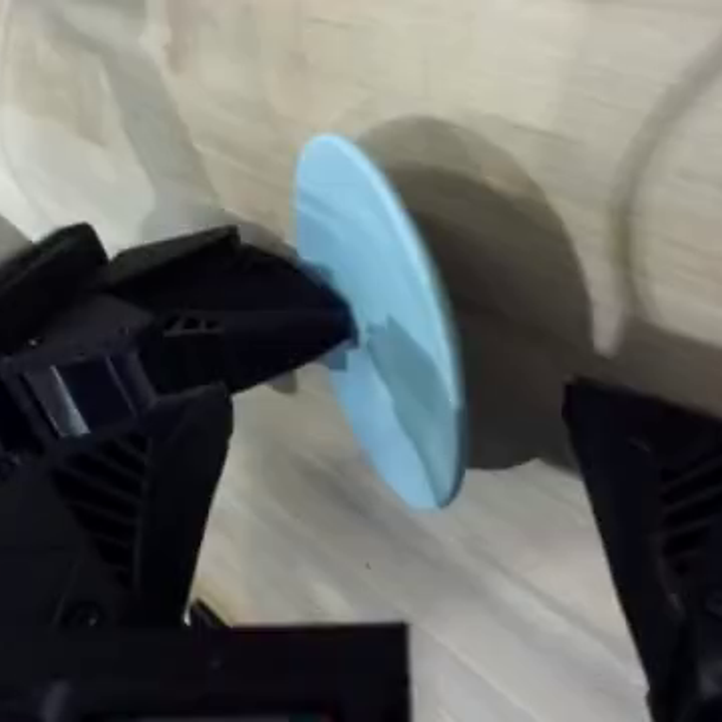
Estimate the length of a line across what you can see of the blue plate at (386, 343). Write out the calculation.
Actual size ≈ 10.7 cm
Edge pixels: (336, 135), (432, 508)
Apparent size = √((432 − 336)² + (508 − 135)²) = 385 px
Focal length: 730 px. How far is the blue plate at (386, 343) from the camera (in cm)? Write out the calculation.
Distance from the camera = focal length × actual size ÷ apparent size = 730 × 10.7 ÷ 385 = 20.3 cm
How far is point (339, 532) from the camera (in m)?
0.318
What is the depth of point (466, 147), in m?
0.204
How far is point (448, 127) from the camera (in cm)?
20.6
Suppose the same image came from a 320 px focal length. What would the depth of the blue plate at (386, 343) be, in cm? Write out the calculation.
Distance from the camera = focal length × actual size ÷ apparent size = 320 × 10.7 ÷ 385 = 8.9 cm
